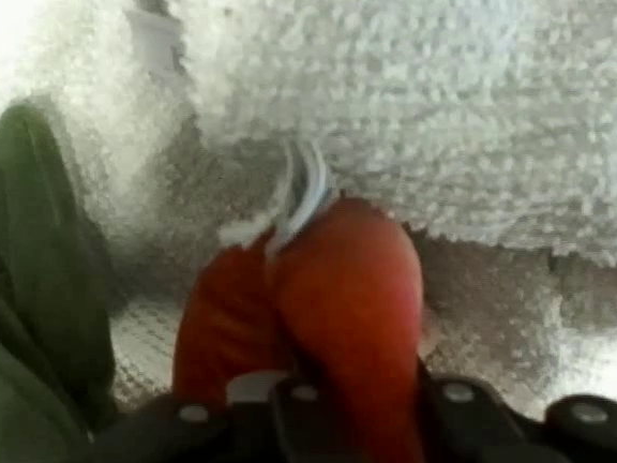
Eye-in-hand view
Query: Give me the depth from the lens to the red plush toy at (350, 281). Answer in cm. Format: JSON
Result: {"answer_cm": 12.8}
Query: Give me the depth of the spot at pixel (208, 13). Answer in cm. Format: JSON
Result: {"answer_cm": 12.3}
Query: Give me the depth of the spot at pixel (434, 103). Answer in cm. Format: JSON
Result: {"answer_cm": 13.2}
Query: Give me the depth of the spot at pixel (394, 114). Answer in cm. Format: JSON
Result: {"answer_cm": 13.1}
